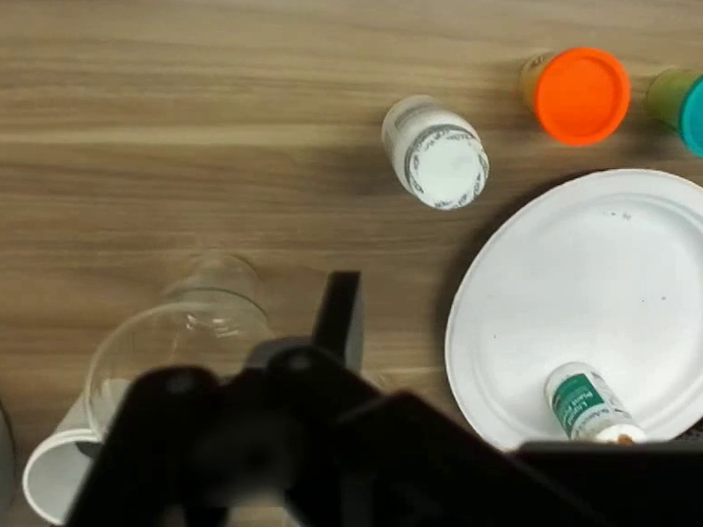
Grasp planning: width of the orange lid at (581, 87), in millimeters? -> The physical width of the orange lid at (581, 87) comes out to 52mm.
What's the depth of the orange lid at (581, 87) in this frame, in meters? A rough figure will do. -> The estimated depth of the orange lid at (581, 87) from the camera is 0.35m.
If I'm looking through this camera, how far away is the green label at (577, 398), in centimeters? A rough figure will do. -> Looking through the camera, the green label at (577, 398) is about 43cm away.
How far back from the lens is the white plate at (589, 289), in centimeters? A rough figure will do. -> The white plate at (589, 289) appears at a camera distance of 45cm.
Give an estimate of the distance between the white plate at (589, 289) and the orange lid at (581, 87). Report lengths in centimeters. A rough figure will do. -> Measured point to point, the white plate at (589, 289) and the orange lid at (581, 87) are 16cm apart.
